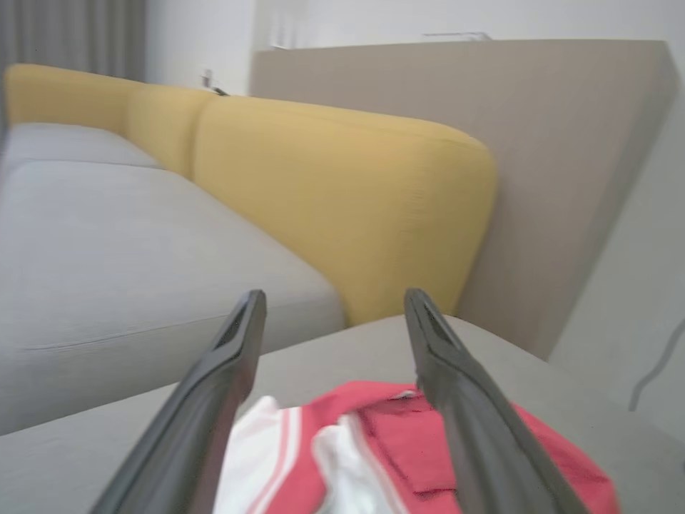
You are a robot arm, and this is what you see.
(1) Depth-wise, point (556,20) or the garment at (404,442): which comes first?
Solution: The garment at (404,442).
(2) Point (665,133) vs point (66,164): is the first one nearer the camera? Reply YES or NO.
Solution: YES.
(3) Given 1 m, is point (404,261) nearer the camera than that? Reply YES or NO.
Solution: YES.
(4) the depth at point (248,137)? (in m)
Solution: 1.053 m.
